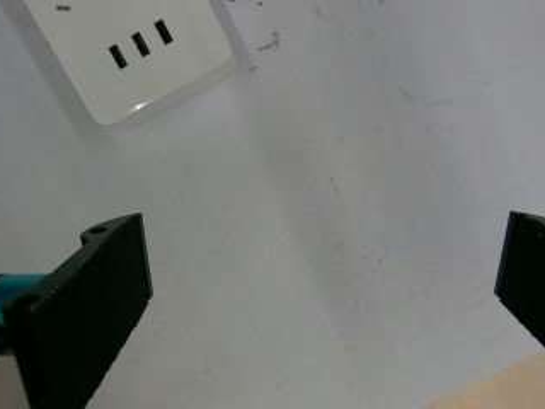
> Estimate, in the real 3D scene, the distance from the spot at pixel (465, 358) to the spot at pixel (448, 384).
0.9in.
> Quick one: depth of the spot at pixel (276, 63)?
9.0in.
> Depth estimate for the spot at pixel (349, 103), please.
9.1in.
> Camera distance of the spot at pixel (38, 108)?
9.1in.
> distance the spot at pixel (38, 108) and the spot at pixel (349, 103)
7.6in.
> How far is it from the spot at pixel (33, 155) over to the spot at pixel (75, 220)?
1.9in.
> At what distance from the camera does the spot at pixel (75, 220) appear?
9.6in.
